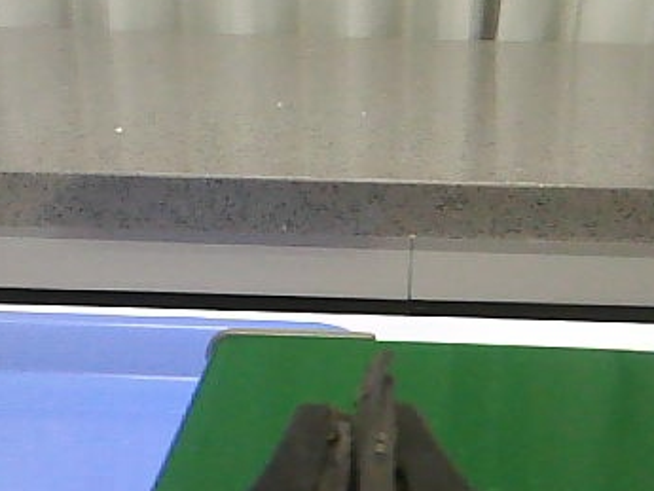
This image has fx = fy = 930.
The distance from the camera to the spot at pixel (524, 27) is 47 inches.
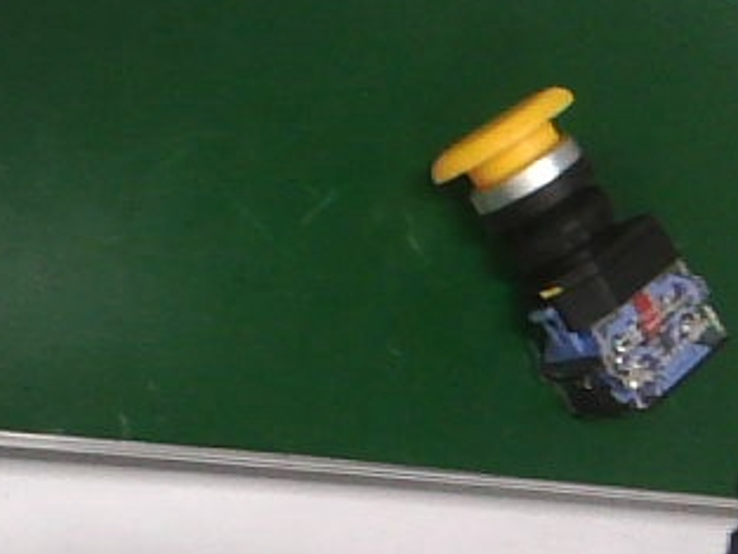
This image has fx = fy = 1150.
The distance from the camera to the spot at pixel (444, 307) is 11 inches.
